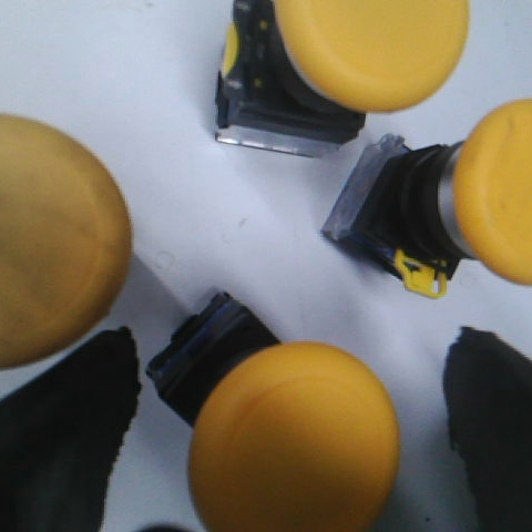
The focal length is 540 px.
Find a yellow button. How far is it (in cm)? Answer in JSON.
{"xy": [295, 449], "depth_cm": 9.2}
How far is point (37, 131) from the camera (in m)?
0.08
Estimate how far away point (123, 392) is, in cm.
11.2
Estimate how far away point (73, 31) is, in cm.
15.3
